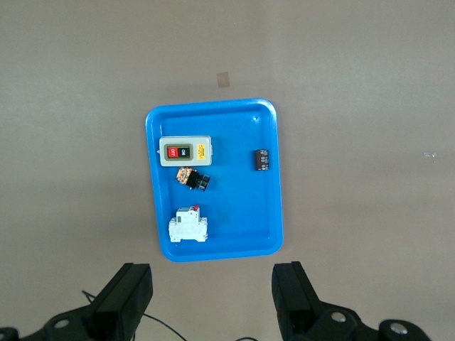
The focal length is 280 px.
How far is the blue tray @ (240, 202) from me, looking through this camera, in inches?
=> Somewhere near 24.0 inches.
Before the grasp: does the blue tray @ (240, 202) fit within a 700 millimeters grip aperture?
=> Yep
